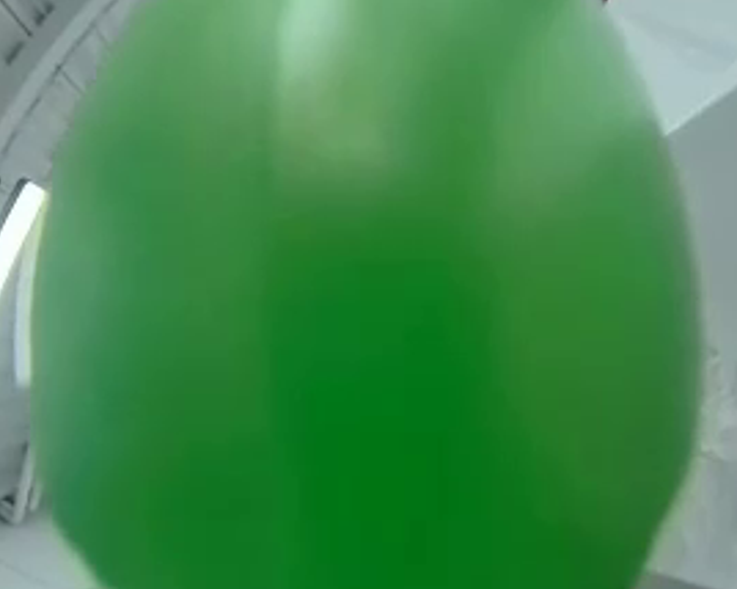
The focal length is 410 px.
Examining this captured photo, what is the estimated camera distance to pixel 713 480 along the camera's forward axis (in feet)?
2.02

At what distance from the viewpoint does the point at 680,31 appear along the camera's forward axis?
0.72 m

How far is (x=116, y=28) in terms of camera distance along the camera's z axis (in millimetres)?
2290

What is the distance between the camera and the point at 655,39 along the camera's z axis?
0.74 m

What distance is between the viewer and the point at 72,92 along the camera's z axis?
2.23 meters

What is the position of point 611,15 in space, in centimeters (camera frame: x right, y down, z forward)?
(53.7, -66.2, 78.1)

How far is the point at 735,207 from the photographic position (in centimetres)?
36.0

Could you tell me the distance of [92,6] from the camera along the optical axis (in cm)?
181.2

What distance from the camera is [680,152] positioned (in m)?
0.35

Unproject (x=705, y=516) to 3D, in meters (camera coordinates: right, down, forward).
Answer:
(0.658, 0.424, 0.589)

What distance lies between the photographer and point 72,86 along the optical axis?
87.21 inches
